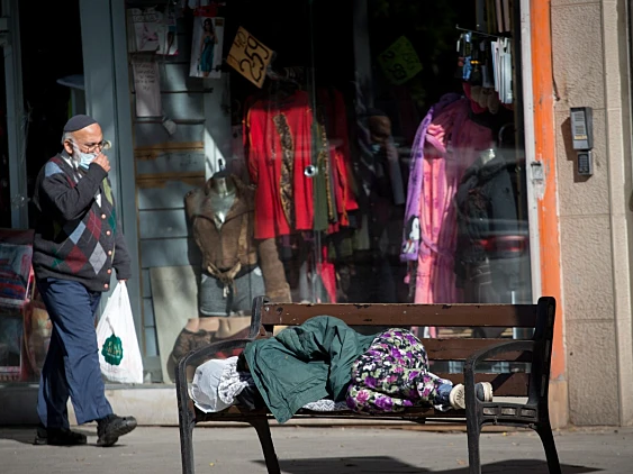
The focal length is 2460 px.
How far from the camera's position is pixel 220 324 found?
54.6 ft

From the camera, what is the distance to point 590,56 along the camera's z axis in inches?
580

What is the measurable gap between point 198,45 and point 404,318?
5859mm

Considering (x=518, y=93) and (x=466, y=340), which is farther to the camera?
(x=518, y=93)

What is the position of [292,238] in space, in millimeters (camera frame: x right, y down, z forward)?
(-159, 11, 16593)

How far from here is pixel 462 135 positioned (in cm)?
1587

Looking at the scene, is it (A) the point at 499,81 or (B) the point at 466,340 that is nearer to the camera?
(B) the point at 466,340

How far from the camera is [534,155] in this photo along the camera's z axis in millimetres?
14786

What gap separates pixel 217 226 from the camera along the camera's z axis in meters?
16.7

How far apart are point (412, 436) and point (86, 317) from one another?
214 centimetres

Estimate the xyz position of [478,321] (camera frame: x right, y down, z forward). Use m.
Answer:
(0.72, 0.38, 10.96)

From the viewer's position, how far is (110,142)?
54.3 feet

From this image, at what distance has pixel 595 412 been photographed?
14.8 metres

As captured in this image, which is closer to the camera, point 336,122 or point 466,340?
point 466,340

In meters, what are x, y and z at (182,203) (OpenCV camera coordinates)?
(-0.91, -0.23, 16.81)

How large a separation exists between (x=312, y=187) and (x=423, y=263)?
0.96 m

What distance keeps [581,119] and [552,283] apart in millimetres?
998

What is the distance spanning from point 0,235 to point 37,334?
2.46 feet

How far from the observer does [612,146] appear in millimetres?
14734

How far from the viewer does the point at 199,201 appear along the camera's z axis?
1672 cm

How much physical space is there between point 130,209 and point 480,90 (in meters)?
2.66
